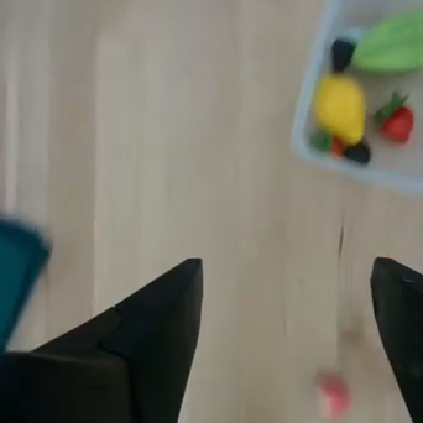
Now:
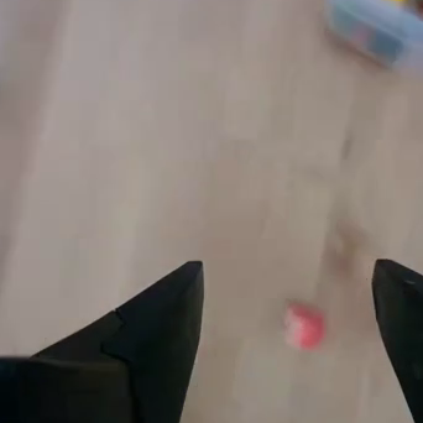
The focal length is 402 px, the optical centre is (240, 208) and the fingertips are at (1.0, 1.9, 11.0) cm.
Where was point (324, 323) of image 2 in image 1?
[348, 390]
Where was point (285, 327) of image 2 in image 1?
[316, 398]
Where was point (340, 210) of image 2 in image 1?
[345, 293]
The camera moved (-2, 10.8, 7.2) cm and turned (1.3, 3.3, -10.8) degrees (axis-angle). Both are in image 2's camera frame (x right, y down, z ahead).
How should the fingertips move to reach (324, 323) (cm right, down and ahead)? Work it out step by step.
Same point in image 1: (348, 390)
Lens distortion: small
With the camera's turn undone = (348, 390) rotated by (-1.3, -3.3, 10.8) degrees = (288, 414)
Shift in y = 414 - 323 = 91 px
Pixels from centre = 414 - 208 = 206 px
Depth = (focal length * move down - pixels from centre * move ahead) / shift = (402 * 10.8 - 206 * 7.2) / 91 = (4341.6 - 1483.2) / 91 = 2858.4 / 91 = 31.4 cm
Right of the camera = (x - centre x) * depth / focal length = (324 - 240) * 31.4 / 402 = 6.6 cm
Down from the camera = (y - centre y) * depth / focal length = (323 - 208) * 31.4 / 402 = 9.0 cm
From the fingertips = (right, down, depth) - fingertips = (6.6, 9.0, 31.4) - (1.0, 1.9, 11.0) = (5.6, 7.1, 20.4) cm
Between the fingers? no
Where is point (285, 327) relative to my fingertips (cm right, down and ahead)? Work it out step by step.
Same point in image 1: (316, 398)
Lens distortion: small
With the camera's turn undone = (316, 398) rotated by (-1.3, -3.3, 10.8) degrees = (255, 417)
Shift in y = 417 - 327 = 90 px
Pixels from centre = 417 - 208 = 209 px
Depth = (focal length * move down - pixels from centre * move ahead) / shift = (402 * 10.8 - 209 * 7.2) / 90 = (4341.6 - 1504.8) / 90 = 2836.8 / 90 = 31.5 cm
Right of the camera = (x - centre x) * depth / focal length = (285 - 240) * 31.5 / 402 = 3.5 cm
Down from the camera = (y - centre y) * depth / focal length = (327 - 208) * 31.5 / 402 = 9.3 cm
From the fingertips = (right, down, depth) - fingertips = (3.5, 9.3, 31.5) - (1.0, 1.9, 11.0) = (2.5, 7.4, 20.5) cm
Between the fingers? no
